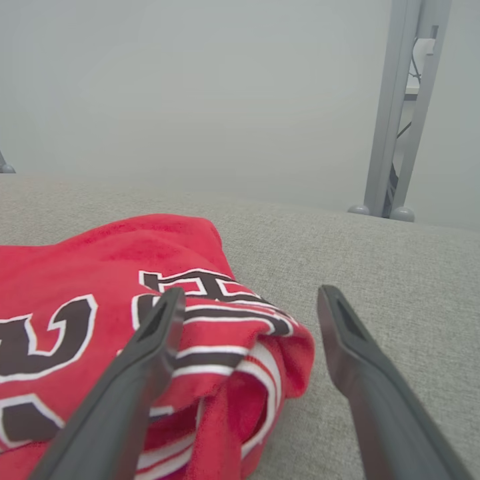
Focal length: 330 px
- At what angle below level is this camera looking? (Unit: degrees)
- Roughly 29°.
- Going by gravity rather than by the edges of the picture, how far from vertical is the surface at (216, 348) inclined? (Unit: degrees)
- Roughly 79°.
